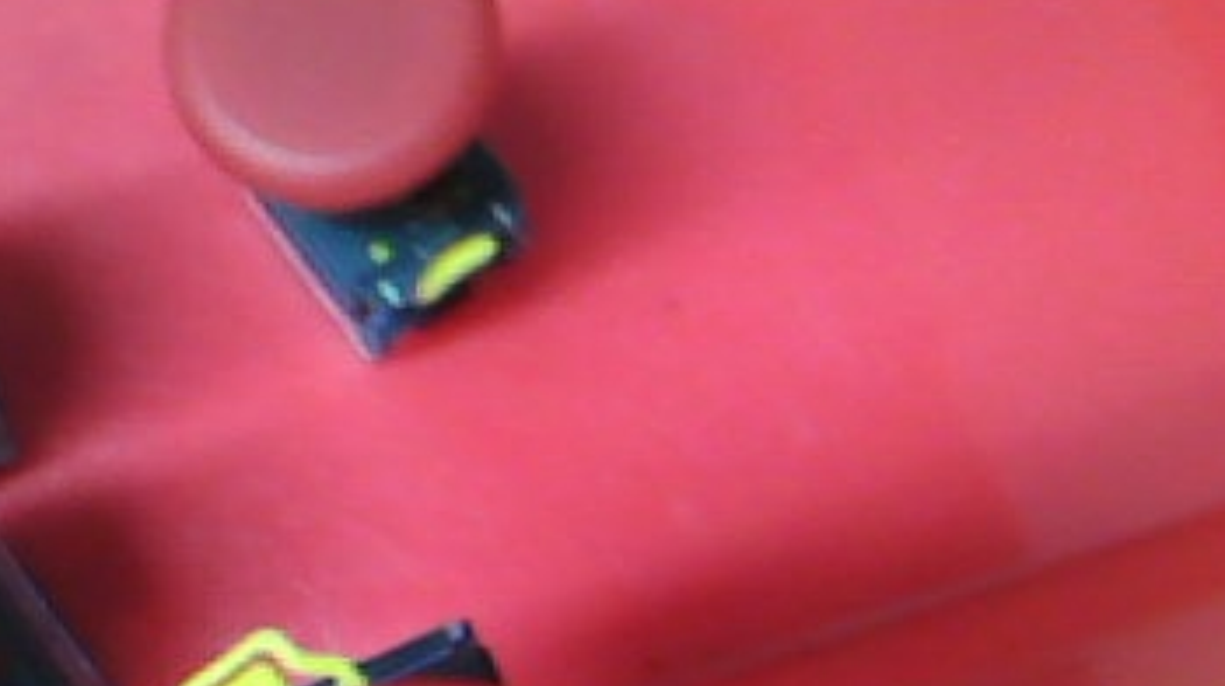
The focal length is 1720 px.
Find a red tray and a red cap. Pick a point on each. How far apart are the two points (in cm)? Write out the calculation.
Red tray: pixel (1013, 358), depth ~ 25.7 cm
Red cap: pixel (330, 33), depth ~ 19.2 cm
Offset in the image plane ~ 10.4 cm
Depth offset = 25.7 - 19.2 = 6.5 cm
Straight-line distance = sqrt(offset in the image plane**2 + depth offset**2) = sqrt(10.4**2 + 6.5**2) = 12.3 cm
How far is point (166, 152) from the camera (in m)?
0.27
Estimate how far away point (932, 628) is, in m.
0.24
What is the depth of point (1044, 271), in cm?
26.0
